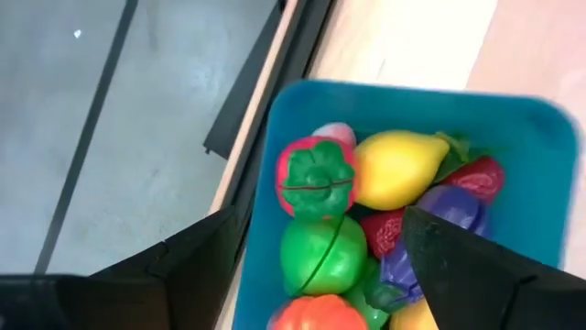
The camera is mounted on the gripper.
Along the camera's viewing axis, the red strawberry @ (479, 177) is 6 inches out.
